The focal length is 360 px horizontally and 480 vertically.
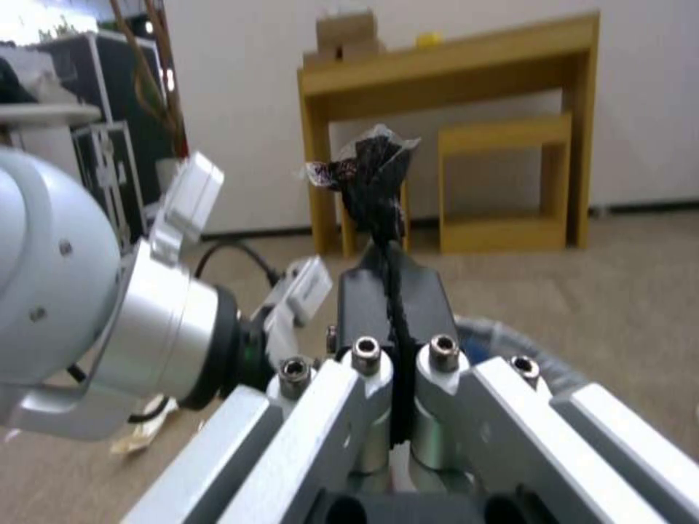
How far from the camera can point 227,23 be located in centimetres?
220.4

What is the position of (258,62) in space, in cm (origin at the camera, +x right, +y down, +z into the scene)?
(-57.5, -92.8, 220.8)

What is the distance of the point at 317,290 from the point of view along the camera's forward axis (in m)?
0.315

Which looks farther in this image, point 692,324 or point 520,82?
point 520,82

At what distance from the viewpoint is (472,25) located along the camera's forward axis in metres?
1.944

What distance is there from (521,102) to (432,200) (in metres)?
0.645

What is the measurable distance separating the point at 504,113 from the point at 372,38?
33.82 inches

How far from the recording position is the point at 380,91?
73.29 inches

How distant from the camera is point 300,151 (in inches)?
88.92

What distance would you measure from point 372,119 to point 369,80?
397 millimetres

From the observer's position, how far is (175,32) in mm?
2295

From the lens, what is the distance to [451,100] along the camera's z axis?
6.606 feet

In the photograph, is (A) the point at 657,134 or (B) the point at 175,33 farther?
(B) the point at 175,33

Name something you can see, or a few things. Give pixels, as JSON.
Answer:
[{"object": "dark crumpled wrapper", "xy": [374, 172]}]

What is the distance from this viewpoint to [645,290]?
1292mm

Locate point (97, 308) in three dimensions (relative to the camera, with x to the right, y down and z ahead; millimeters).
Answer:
(-153, 22, 213)

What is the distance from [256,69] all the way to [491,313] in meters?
1.780

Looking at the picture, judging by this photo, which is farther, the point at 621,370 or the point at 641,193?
the point at 641,193
